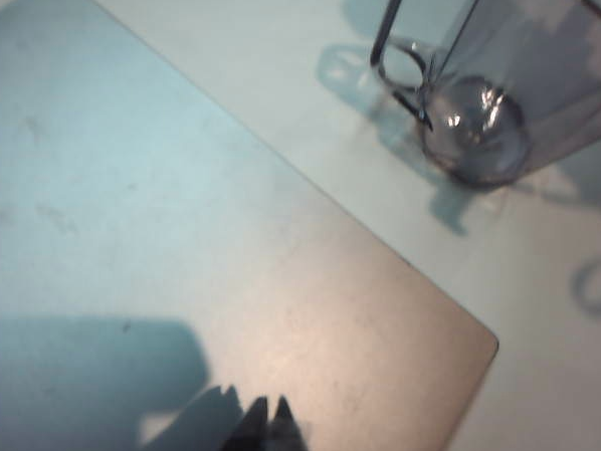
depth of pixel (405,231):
20.3 cm
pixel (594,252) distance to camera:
21.8 cm
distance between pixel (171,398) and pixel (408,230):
11.8 cm
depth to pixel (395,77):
22.6 cm
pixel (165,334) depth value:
15.4 cm
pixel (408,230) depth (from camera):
20.4 cm
